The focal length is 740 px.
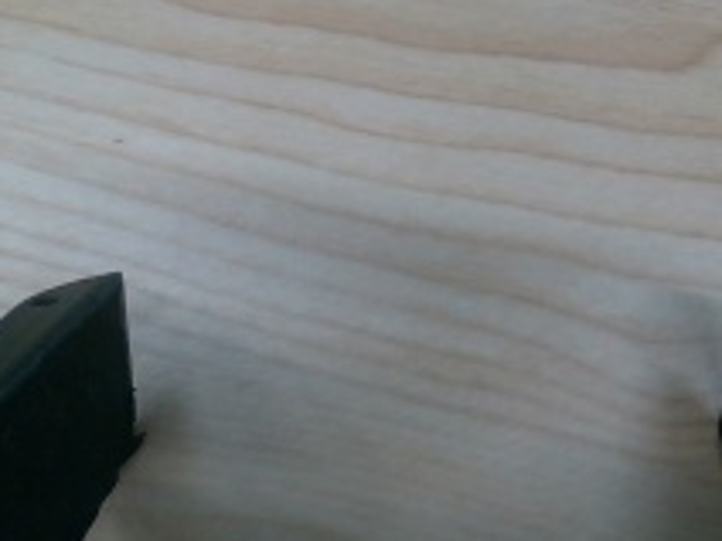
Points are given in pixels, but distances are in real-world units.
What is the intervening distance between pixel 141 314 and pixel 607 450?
68 millimetres

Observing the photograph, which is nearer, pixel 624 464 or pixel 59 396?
pixel 59 396

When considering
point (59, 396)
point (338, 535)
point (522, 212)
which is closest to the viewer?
point (59, 396)

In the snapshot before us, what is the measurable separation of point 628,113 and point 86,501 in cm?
10.3

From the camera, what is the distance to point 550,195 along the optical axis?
0.119 metres

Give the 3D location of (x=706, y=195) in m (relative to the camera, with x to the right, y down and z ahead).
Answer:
(0.055, -0.012, 0.119)

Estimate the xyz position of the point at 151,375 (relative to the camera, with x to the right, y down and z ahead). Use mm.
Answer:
(-30, 15, 104)

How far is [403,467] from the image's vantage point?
98mm

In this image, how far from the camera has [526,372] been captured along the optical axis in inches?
4.11

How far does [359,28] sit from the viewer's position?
13.7 centimetres

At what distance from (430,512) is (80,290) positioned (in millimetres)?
51

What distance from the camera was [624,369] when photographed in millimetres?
104

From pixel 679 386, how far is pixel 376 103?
6.6 centimetres

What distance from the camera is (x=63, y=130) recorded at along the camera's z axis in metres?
0.125

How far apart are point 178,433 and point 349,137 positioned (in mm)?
55

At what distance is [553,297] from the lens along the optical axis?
11.0 cm

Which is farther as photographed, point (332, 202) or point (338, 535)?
point (332, 202)

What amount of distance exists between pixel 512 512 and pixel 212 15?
0.101 meters

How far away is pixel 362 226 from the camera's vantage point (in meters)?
0.116

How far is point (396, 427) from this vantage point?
0.101m

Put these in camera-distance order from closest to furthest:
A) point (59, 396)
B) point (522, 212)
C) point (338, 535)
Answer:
point (59, 396) → point (338, 535) → point (522, 212)

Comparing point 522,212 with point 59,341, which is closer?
point 59,341

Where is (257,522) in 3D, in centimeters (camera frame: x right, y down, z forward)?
(-1.3, 3.2, 9.4)
